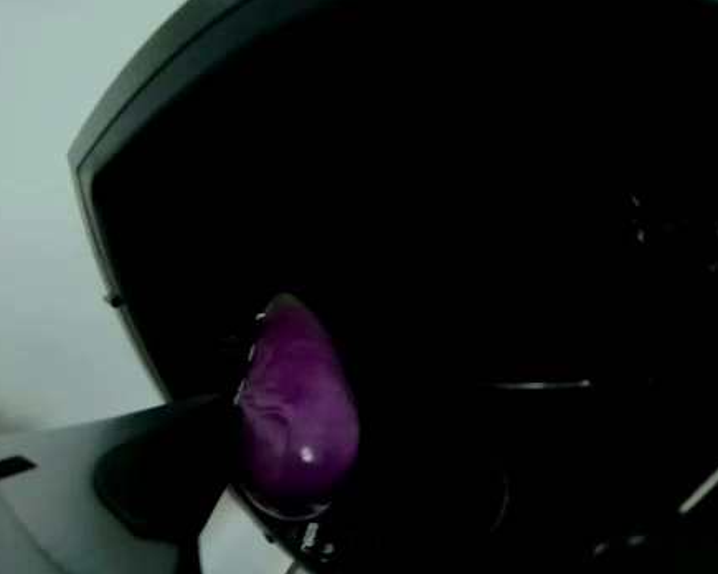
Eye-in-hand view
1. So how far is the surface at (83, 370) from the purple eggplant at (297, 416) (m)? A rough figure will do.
0.27 meters
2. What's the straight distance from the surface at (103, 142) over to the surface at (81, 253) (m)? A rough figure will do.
0.18 meters
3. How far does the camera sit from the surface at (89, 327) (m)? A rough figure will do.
0.16 meters
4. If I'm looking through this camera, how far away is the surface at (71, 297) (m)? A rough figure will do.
0.15 meters
